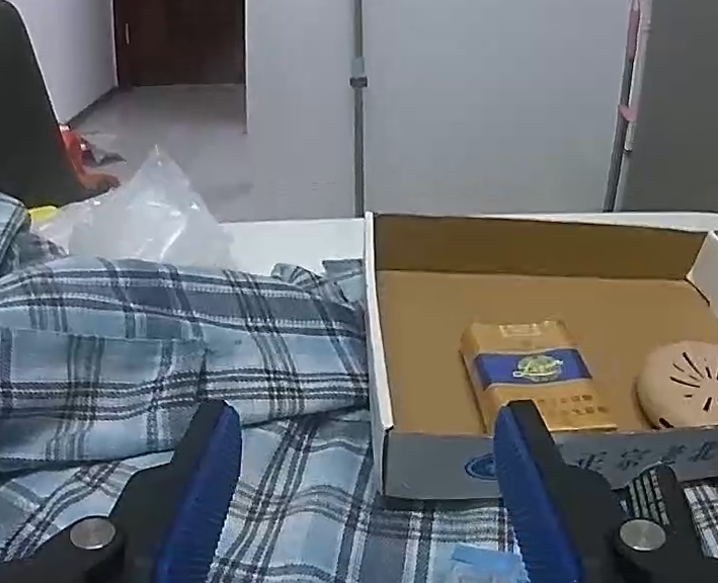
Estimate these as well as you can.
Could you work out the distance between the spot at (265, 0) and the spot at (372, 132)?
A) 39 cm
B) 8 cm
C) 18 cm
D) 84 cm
A
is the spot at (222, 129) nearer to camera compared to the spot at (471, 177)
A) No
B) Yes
A
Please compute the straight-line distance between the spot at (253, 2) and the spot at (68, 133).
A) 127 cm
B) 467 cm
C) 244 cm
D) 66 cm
A
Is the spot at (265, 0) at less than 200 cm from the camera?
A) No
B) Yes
B
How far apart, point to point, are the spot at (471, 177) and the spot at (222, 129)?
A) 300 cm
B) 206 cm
B
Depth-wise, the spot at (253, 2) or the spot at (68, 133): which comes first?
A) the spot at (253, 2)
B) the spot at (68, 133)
A
